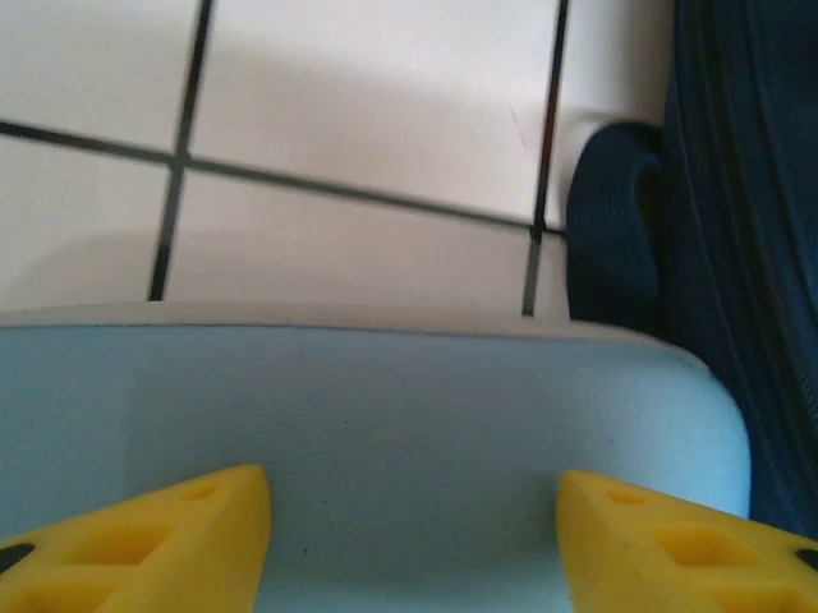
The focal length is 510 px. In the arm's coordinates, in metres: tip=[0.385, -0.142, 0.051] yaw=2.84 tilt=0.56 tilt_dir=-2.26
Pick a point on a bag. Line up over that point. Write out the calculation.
Bag: at (692, 222)
Going straight down, the gripper lands at: (414, 493)
Offset right in the picture ≈ 0.071 m
Offset up in the picture ≈ 0.057 m
Picture right, in the arm's axes = (cos(yaw), sin(yaw)) = (cos(2.84), sin(2.84)) = (-0.955, 0.297)
Picture up, in the arm's axes = (-sin(yaw), cos(yaw)) = (-0.297, -0.955)
Move = offset right × picture right + offset up × picture up = 0.071 × (-0.955, 0.297) + 0.057 × (-0.297, -0.955) = (-0.085, -0.033) m
Target = tip + move = (0.385, -0.142) + (-0.085, -0.033) = (0.300, -0.175) m
Distance to move = √((-0.085)² + (-0.033)²) = 0.091 m
Lined up before the move (within 0.02 m)? 0.091 ≥ 0.02, so no
